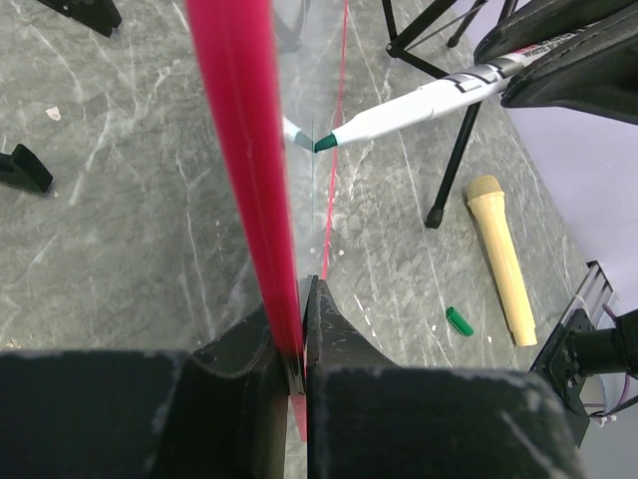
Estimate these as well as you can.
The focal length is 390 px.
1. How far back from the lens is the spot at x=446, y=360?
42.7 centimetres
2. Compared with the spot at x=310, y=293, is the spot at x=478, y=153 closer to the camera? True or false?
false
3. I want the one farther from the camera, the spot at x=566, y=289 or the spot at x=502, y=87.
the spot at x=566, y=289
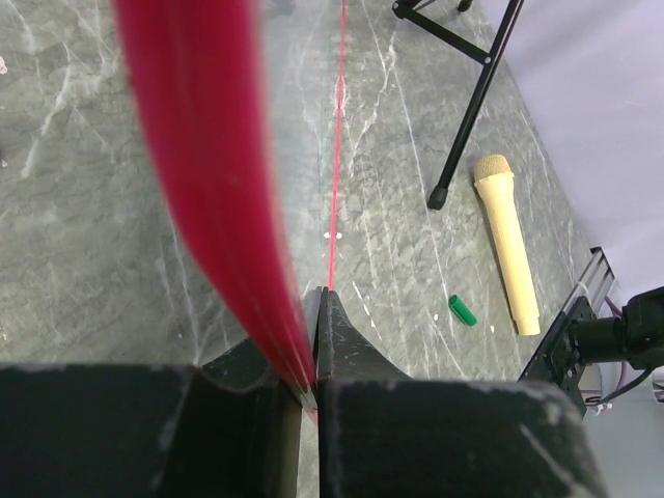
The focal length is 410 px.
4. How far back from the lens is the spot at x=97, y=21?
27.5 centimetres
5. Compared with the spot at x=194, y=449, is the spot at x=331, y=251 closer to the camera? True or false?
false
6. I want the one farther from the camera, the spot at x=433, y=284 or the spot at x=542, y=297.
the spot at x=542, y=297
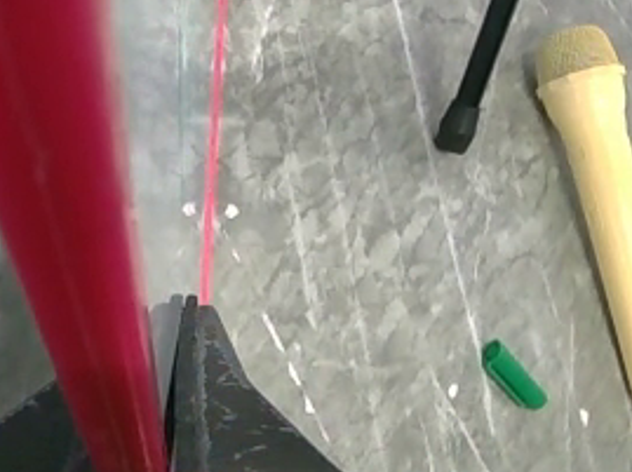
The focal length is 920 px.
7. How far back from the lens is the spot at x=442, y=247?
46.5 centimetres
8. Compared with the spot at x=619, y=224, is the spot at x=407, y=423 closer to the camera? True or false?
true
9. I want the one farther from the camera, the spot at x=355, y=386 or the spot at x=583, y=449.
the spot at x=583, y=449
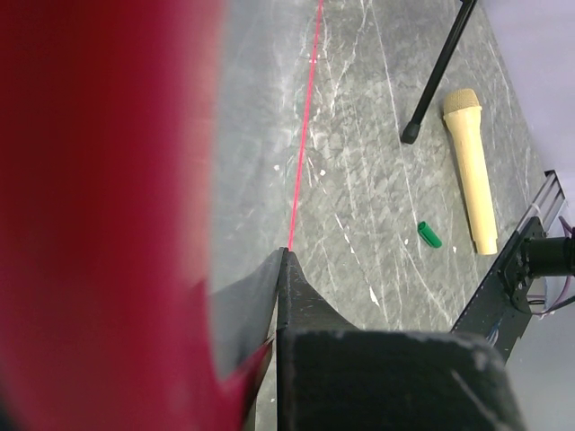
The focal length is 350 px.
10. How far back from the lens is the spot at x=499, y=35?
69.1 centimetres
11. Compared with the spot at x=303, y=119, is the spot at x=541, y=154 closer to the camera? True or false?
false
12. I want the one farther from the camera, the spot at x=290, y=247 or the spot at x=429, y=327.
the spot at x=429, y=327
